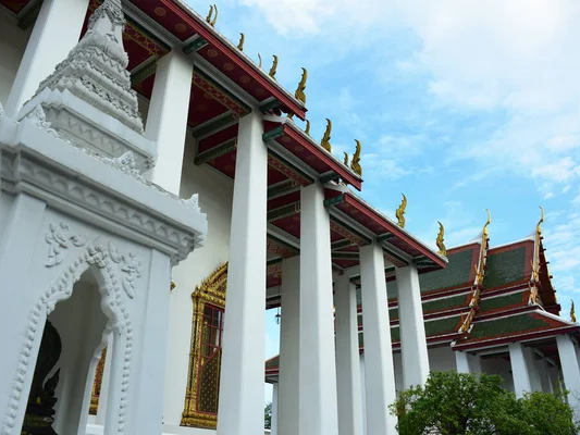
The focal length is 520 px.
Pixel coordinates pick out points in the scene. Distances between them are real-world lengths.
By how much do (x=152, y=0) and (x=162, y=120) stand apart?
137 centimetres

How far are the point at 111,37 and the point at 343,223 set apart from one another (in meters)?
7.34

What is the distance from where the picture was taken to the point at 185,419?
7.49 meters

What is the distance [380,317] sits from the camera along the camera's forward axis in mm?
9606

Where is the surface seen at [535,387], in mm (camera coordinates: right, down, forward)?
(6893, 4774, 14627)

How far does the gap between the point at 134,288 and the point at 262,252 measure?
4.66m

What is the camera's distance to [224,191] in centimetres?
963

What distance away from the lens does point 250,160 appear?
7.19 m

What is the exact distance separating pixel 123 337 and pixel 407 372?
917cm

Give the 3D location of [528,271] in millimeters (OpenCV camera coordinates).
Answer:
(7506, 1696, 16434)

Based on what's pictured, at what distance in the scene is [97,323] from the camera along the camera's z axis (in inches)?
99.5

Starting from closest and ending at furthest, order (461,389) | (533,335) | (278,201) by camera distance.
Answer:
(461,389) < (278,201) < (533,335)

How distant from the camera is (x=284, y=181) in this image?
30.4ft

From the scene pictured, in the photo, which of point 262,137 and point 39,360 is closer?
point 39,360

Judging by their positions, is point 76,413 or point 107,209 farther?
point 76,413

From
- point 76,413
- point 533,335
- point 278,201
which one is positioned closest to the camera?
point 76,413

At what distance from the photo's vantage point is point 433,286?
17925mm

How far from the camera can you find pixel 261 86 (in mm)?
7323

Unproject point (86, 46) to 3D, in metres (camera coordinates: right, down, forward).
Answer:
(-1.02, -0.86, 2.57)

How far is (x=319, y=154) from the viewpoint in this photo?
27.4ft

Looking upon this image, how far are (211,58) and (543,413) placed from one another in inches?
258

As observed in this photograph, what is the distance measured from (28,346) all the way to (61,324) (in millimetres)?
802

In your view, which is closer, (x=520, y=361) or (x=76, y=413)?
(x=76, y=413)
